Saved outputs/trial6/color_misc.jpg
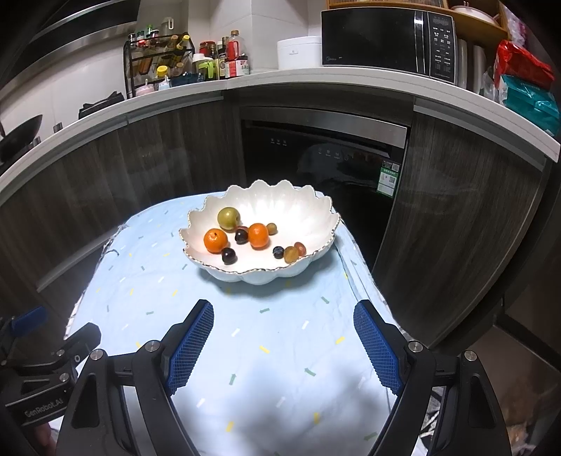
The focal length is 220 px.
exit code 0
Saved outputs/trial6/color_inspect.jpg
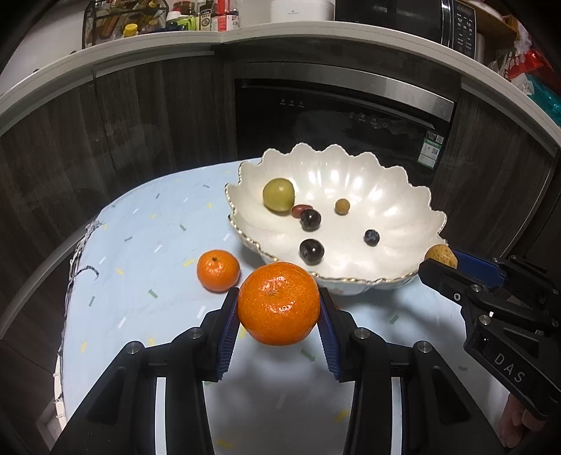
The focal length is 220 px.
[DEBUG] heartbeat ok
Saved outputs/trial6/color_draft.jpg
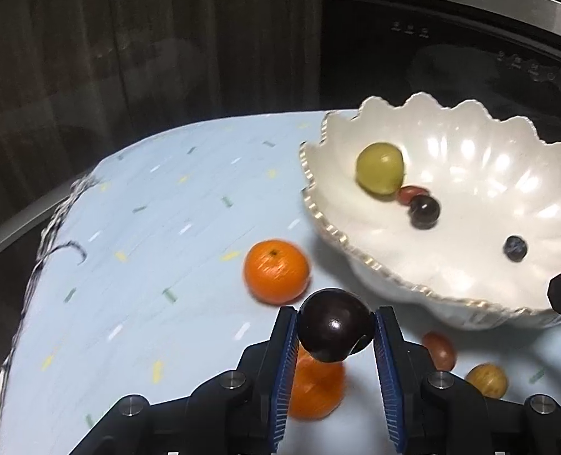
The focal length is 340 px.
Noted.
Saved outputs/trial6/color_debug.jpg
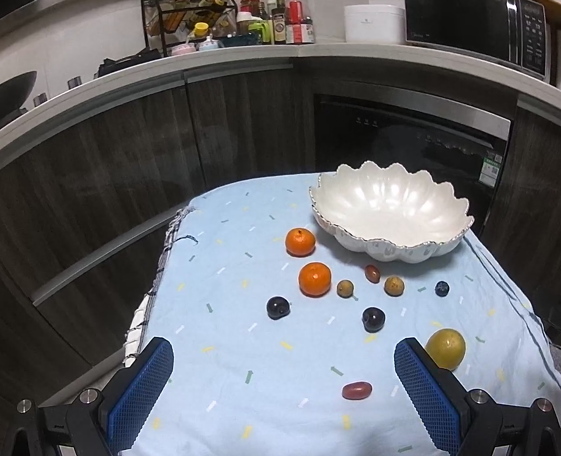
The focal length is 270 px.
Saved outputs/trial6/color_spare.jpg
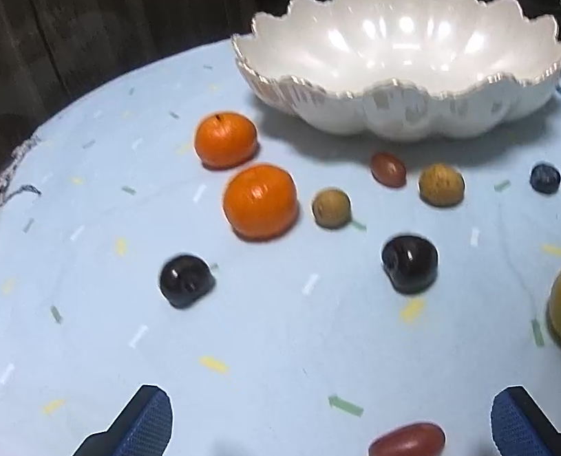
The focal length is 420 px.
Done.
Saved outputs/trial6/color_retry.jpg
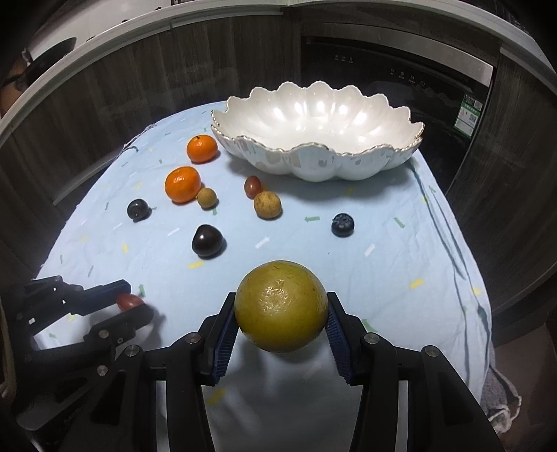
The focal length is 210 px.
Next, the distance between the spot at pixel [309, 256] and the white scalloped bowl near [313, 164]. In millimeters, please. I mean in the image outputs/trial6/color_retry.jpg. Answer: 80 mm
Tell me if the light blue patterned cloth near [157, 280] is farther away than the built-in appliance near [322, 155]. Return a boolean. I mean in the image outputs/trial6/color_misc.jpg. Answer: false
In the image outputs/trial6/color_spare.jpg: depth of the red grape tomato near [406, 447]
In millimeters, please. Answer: 136 mm
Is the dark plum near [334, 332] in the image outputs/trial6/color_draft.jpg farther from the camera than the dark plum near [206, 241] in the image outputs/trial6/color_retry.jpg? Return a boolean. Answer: false
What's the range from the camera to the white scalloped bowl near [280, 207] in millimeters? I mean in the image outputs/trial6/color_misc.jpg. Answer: 476 mm
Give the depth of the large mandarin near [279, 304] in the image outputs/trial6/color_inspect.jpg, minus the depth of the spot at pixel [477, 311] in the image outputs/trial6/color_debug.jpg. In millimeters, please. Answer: -191 mm
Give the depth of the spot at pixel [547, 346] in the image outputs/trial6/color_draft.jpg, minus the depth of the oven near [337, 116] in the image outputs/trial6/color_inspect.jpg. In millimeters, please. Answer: -269 mm
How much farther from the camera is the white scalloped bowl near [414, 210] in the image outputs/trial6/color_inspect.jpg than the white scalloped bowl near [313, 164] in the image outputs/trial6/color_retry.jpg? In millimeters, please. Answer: 92 mm
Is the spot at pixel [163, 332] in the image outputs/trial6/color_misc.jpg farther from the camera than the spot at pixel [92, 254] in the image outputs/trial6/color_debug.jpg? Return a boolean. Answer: false
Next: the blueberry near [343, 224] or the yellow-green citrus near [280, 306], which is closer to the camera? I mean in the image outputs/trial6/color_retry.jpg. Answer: the yellow-green citrus
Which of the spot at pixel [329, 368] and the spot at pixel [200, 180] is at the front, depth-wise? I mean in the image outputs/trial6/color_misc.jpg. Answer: the spot at pixel [329, 368]
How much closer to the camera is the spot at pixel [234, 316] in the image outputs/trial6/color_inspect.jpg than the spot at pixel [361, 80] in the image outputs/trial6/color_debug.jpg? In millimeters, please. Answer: 545 mm
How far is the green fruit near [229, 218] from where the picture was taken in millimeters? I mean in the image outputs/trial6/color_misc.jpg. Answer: 425 mm
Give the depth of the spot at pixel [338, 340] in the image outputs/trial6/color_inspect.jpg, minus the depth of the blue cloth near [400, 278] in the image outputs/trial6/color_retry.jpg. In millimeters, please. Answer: -83 mm
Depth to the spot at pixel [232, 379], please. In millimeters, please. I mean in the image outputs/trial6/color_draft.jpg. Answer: 76 mm
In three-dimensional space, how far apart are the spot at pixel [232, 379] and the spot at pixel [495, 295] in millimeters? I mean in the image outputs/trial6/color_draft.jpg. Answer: 216 mm
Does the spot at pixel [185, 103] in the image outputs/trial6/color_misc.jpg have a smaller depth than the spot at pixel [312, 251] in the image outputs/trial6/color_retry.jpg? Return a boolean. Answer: false
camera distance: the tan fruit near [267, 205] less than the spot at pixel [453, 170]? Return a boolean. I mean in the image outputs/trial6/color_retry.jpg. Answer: true
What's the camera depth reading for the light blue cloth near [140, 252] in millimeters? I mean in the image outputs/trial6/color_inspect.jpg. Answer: 254 mm
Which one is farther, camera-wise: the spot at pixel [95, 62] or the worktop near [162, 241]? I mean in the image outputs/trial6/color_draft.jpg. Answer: the spot at pixel [95, 62]
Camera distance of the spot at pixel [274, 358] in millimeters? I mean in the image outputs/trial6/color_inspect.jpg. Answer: 173 mm
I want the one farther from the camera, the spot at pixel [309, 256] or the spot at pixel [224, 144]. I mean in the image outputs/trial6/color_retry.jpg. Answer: the spot at pixel [224, 144]
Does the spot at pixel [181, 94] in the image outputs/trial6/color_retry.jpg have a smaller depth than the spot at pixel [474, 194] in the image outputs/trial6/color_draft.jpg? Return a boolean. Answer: false
